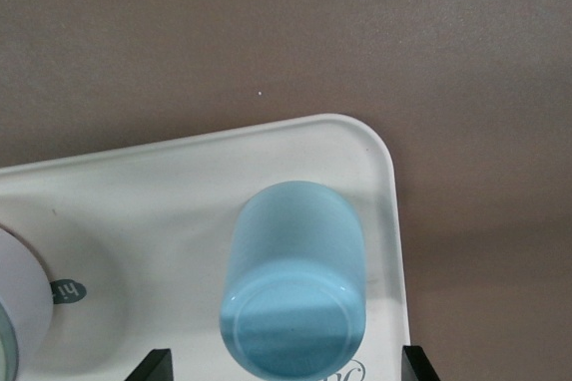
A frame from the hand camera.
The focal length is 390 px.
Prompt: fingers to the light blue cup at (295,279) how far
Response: 4.6 centimeters

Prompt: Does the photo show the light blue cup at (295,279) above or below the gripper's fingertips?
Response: above

